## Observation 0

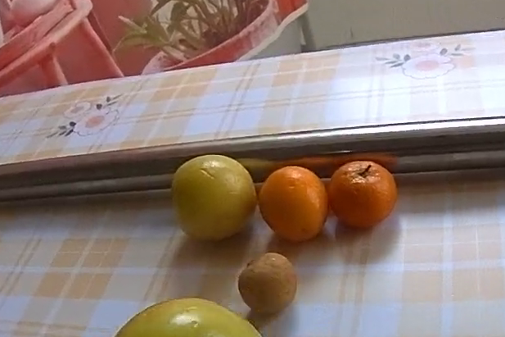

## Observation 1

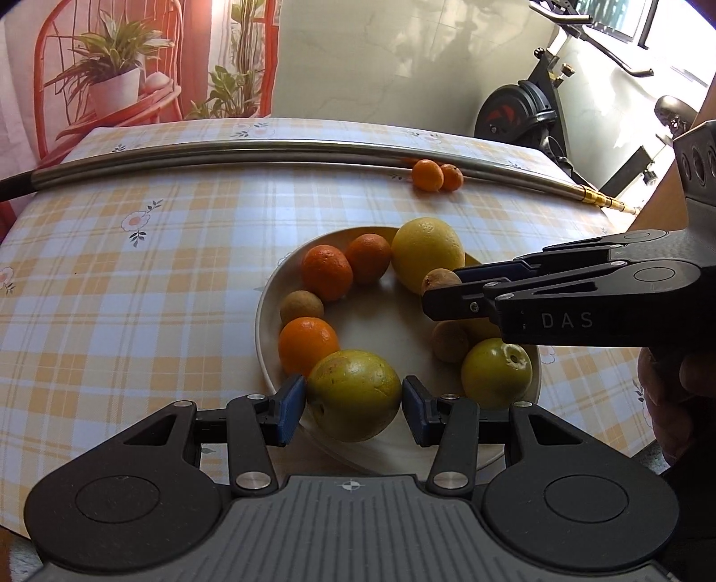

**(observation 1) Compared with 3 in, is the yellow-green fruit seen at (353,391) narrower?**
yes

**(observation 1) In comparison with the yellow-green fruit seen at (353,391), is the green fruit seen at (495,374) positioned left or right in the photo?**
right

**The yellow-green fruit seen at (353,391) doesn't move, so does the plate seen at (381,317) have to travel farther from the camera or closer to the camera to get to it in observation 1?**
closer

